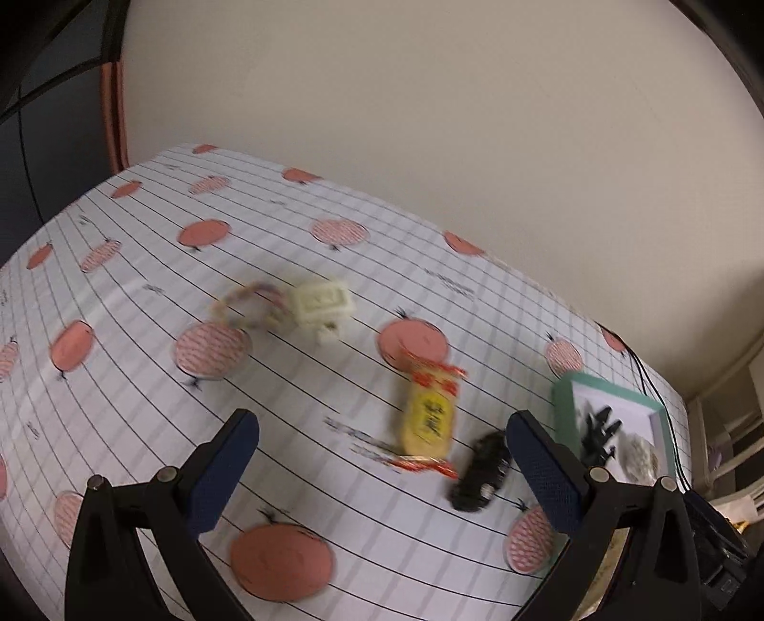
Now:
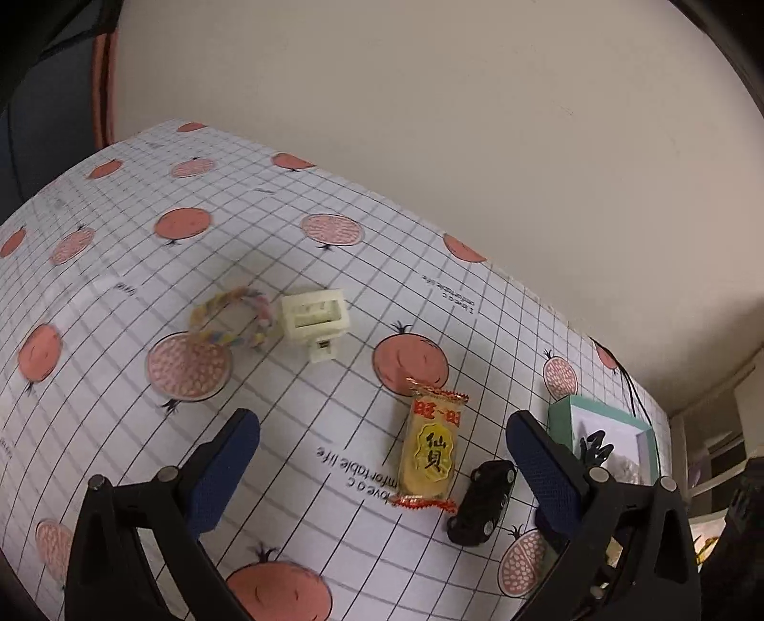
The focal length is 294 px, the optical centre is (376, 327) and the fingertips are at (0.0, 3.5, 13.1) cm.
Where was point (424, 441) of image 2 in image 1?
[424, 410]
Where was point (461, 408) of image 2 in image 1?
[460, 382]
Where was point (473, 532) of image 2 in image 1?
[475, 500]
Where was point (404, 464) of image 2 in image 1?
[405, 431]
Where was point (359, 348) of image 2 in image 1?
[364, 331]
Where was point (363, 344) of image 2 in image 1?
[368, 328]
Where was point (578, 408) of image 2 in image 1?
[583, 386]
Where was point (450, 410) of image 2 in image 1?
[448, 382]
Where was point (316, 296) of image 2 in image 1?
[324, 287]
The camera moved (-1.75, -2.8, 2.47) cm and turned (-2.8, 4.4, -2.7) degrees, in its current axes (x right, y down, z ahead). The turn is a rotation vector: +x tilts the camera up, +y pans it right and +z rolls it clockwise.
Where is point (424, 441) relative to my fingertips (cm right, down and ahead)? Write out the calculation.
Same point in image 1: (424, 410)
Lens distortion: too large to triangulate
Depth ≈ 18.8 cm
Right of the camera ≈ 3.2 cm
Down from the camera ≈ 7.8 cm
Offset = (right, down, depth) - fingertips = (3.2, 7.8, 18.8) - (0.0, 3.5, 13.1) = (3.2, 4.3, 5.7) cm
Between the fingers? no
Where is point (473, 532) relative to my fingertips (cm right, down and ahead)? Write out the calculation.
Same point in image 1: (475, 500)
Lens distortion: too large to triangulate
Depth ≈ 15.5 cm
Right of the camera ≈ 6.5 cm
Down from the camera ≈ 13.9 cm
Offset = (right, down, depth) - fingertips = (6.5, 13.9, 15.5) - (0.0, 3.5, 13.1) = (6.5, 10.4, 2.4) cm
Between the fingers? no
